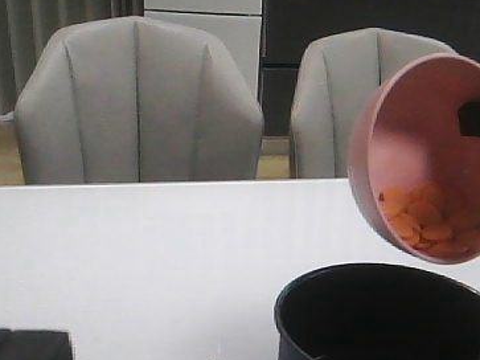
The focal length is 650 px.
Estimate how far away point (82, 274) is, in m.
0.68
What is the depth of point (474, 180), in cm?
44.9
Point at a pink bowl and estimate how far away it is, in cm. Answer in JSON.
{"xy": [409, 146], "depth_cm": 45.6}
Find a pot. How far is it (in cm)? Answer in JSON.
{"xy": [382, 339], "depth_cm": 55.1}
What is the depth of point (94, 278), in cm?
67.5
